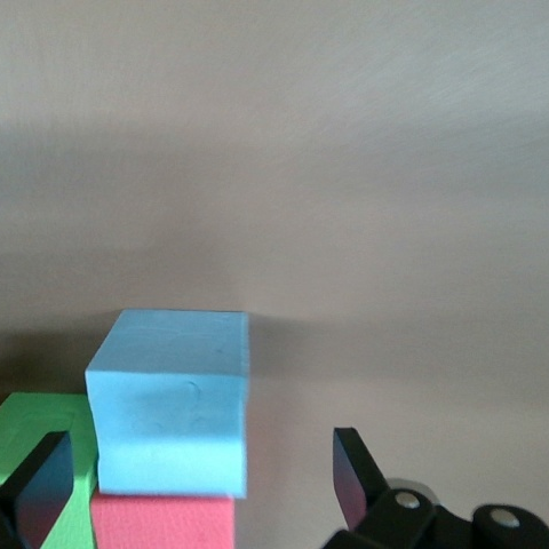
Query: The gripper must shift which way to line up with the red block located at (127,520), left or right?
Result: left
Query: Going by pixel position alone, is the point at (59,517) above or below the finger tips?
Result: below
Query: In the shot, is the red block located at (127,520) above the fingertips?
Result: no
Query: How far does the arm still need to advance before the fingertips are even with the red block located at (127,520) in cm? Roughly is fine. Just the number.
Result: 2
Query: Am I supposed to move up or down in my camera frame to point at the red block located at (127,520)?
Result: down
